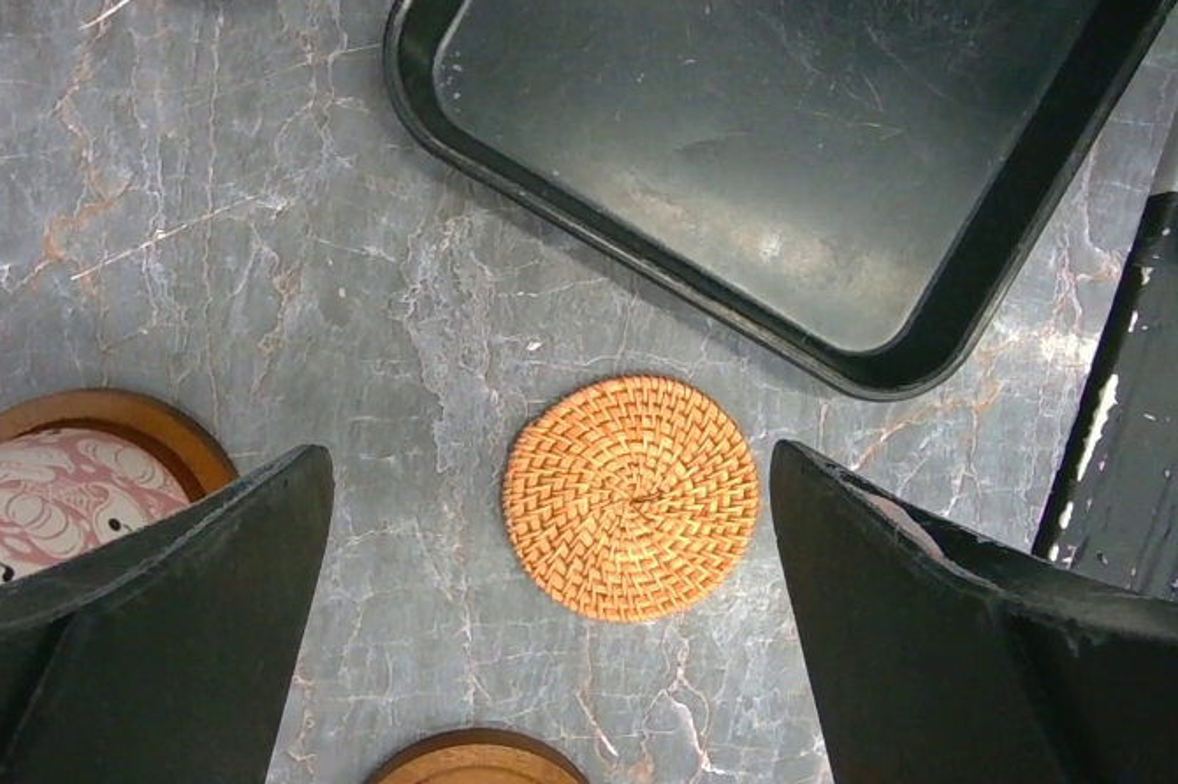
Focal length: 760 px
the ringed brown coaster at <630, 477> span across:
98 mm
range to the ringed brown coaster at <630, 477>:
294 mm
